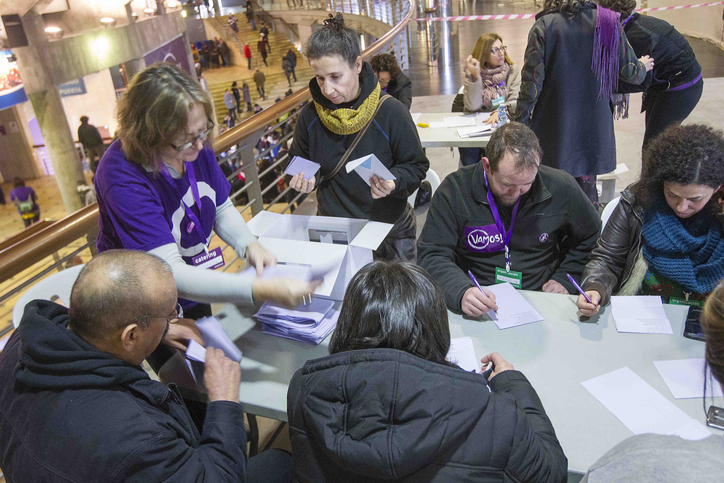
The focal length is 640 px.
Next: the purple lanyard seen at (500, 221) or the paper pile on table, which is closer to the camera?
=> For the purple lanyard seen at (500, 221) versus the paper pile on table, closer to the camera is the paper pile on table.
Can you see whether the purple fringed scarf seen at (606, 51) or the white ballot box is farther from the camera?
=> Comparing how far the purple fringed scarf seen at (606, 51) and the white ballot box are from the camera, the farther is the purple fringed scarf.
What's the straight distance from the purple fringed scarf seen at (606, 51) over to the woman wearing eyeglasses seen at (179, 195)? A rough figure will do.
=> The purple fringed scarf seen at (606, 51) and the woman wearing eyeglasses seen at (179, 195) are 7 feet apart.
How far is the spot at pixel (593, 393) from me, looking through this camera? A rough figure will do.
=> Relative to the camera, the spot at pixel (593, 393) sits at a depth of 5 feet.
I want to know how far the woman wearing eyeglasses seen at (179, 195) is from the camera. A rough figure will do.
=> Along the camera's viewing axis, the woman wearing eyeglasses seen at (179, 195) is 6 feet out.
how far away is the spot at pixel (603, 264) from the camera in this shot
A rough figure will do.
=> From the look of it, the spot at pixel (603, 264) is 7 feet from the camera.
